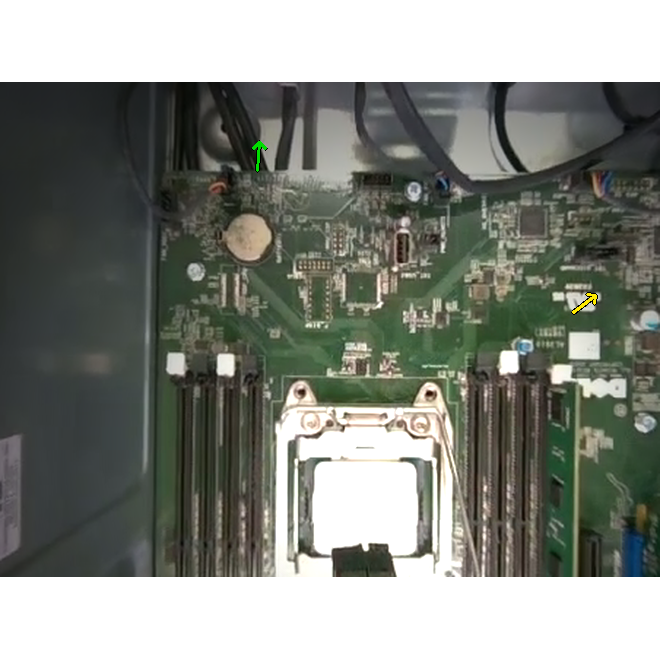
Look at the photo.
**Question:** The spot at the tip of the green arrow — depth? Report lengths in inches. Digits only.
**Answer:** 10.6

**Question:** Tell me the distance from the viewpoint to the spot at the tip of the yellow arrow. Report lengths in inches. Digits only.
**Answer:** 9.8

